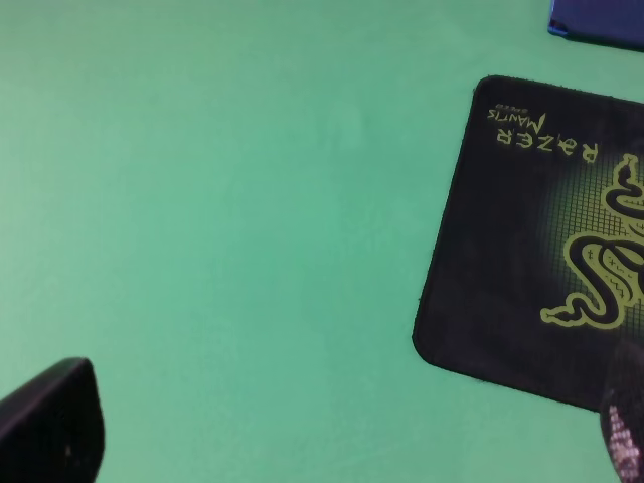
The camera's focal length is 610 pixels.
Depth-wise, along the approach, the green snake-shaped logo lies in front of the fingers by 25.6 cm.
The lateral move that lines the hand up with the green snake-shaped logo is 17.8 cm right.
